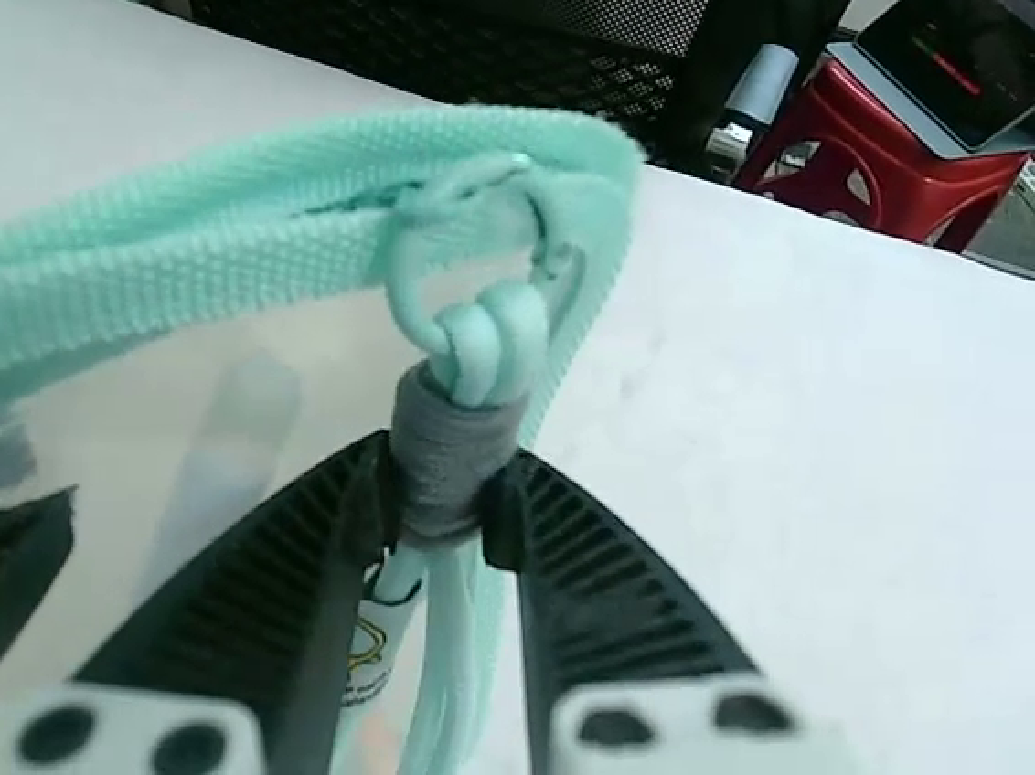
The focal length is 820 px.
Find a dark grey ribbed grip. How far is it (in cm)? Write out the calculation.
Location: (447, 446)
Edge pixels: (392, 441), (491, 475)
Size in pixels = √((491 − 392)² + (475 − 441)²) = 105 px
Real size ≈ 1.7 cm
Distance from the camera = focal length × real size ÷ size in pixels = 820 × 1.7 ÷ 105 = 13.3 cm
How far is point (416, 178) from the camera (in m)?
0.11
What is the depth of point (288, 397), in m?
0.30
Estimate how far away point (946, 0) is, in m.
0.89
